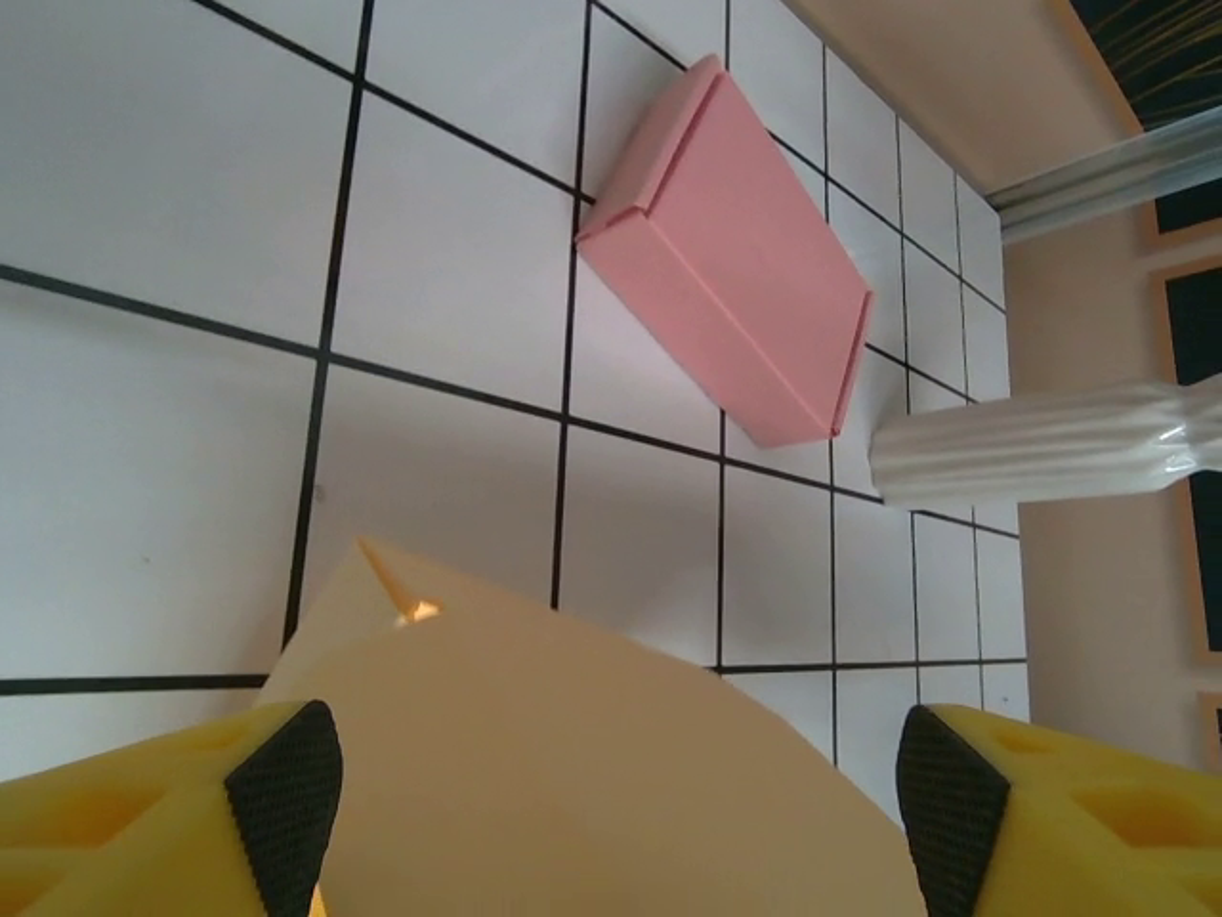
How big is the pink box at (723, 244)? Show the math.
Actual size: about 16.0 cm
Opposite edges: (633, 138), (849, 390)
Size in pixels = sqrt((849 - 633)^2 + (390 - 138)^2) = 332 px
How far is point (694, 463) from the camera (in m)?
0.356
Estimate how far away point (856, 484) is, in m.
0.456
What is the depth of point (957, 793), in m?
0.079
